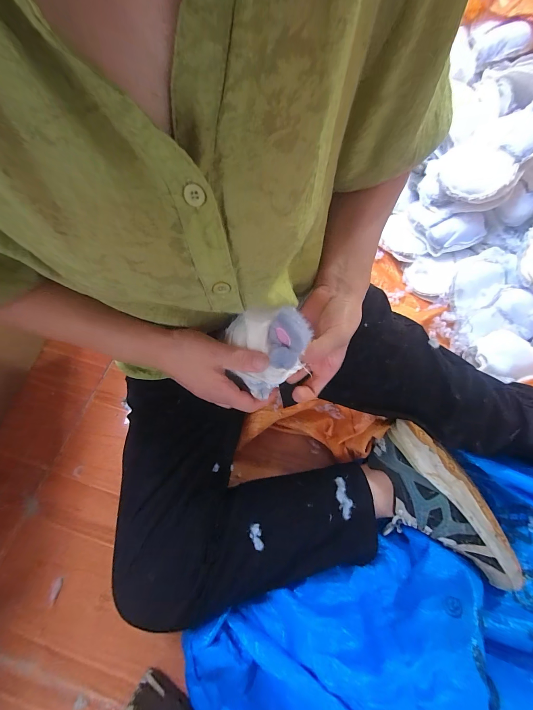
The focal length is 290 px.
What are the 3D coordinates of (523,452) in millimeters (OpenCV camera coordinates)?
(407, 155, 450)

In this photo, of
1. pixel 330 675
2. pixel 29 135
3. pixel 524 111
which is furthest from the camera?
pixel 524 111

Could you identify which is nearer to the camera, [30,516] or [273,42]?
[273,42]

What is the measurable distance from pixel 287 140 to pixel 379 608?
0.567m

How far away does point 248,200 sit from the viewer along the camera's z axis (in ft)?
0.600

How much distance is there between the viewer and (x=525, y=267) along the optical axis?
0.594 metres

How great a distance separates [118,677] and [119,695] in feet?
0.063

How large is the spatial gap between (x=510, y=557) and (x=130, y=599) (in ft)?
1.627

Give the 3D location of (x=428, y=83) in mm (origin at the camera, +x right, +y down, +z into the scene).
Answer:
(128, -214, 224)

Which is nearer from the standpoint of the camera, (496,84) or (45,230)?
(45,230)

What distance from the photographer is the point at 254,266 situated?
0.217 m

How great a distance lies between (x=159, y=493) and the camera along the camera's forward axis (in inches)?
14.92

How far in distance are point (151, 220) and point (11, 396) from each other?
574 millimetres

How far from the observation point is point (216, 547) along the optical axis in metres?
0.373

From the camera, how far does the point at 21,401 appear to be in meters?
0.547

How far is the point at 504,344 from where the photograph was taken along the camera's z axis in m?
0.579

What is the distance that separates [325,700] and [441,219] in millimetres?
861

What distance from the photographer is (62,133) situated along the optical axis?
0.133 meters

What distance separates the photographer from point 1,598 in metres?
0.438

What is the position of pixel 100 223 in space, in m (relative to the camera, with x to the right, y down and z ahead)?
(-0.092, -0.074, 0.161)

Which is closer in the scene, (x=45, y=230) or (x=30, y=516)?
(x=45, y=230)

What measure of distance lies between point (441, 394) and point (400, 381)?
0.202 feet

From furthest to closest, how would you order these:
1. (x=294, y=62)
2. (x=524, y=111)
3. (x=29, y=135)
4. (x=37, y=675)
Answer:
(x=524, y=111) → (x=37, y=675) → (x=294, y=62) → (x=29, y=135)
